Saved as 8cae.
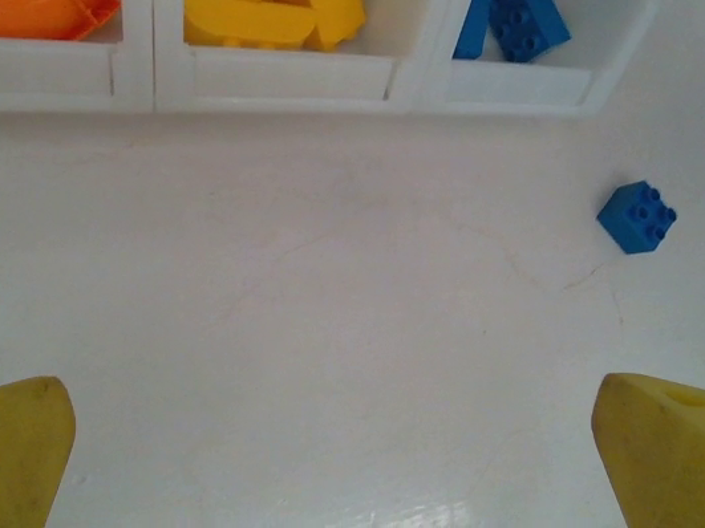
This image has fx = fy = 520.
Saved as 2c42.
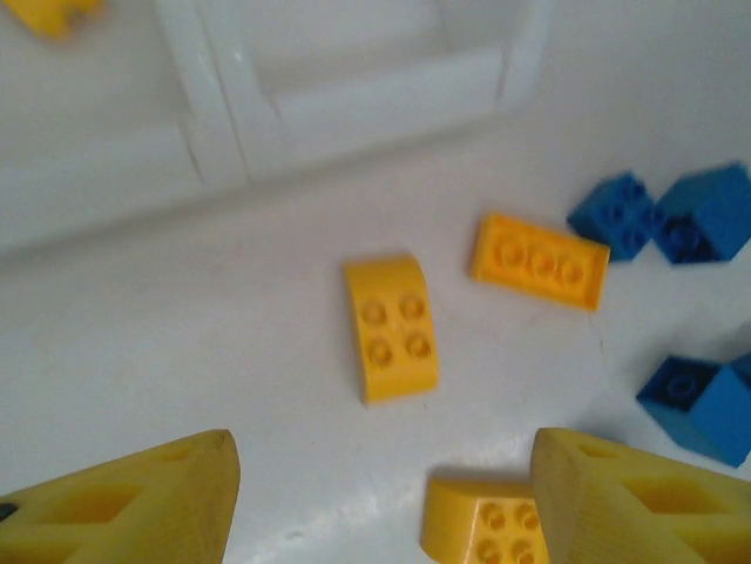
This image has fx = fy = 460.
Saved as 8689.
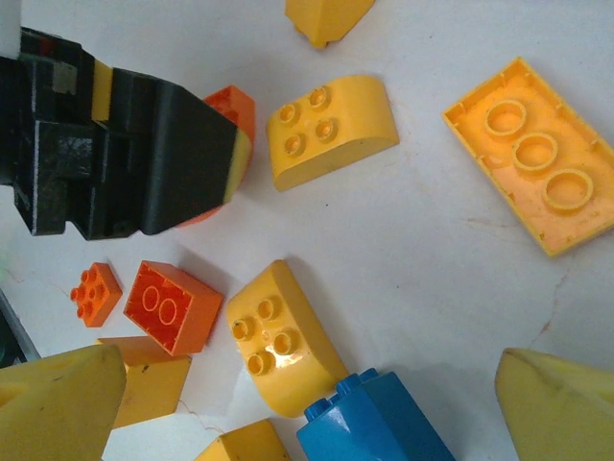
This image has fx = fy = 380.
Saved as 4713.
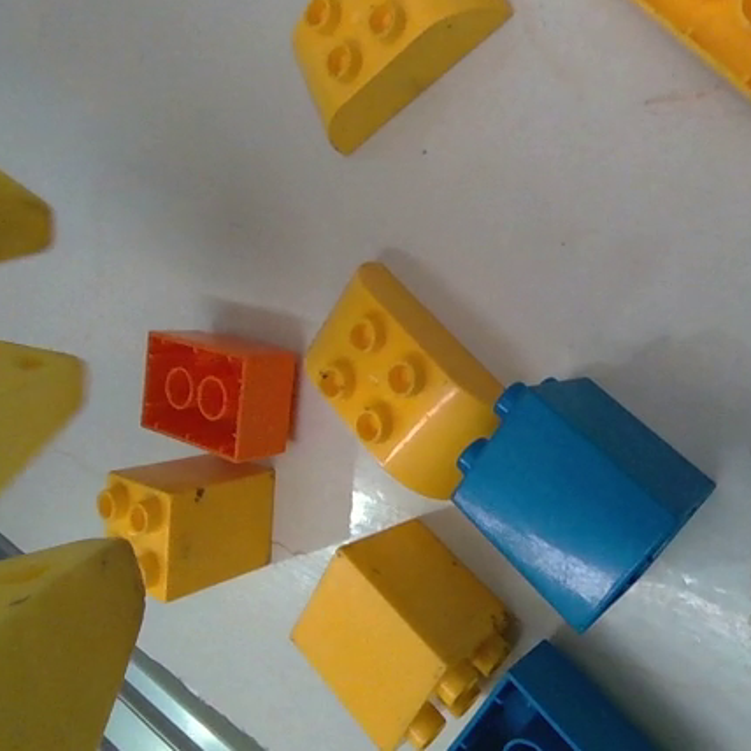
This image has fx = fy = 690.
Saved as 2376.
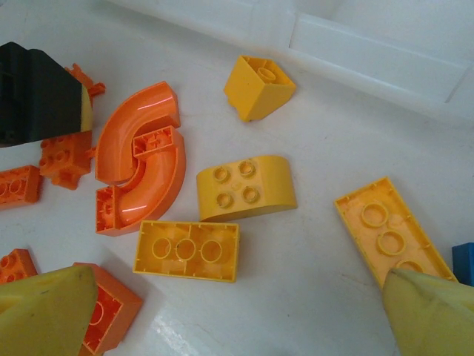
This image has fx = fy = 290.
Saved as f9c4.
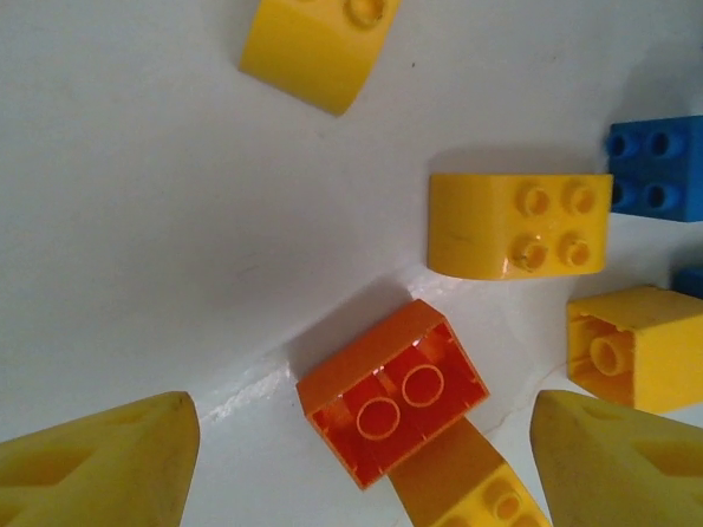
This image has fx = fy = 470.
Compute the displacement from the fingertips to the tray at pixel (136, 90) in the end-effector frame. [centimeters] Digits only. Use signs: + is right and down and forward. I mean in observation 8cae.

-7.8, -2.4, 13.9

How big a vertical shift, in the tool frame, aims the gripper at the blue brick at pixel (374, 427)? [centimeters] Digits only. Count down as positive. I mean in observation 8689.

3.4

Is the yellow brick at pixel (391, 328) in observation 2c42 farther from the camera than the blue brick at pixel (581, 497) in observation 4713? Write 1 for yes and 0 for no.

1

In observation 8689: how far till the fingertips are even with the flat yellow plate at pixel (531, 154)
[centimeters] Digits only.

5.7

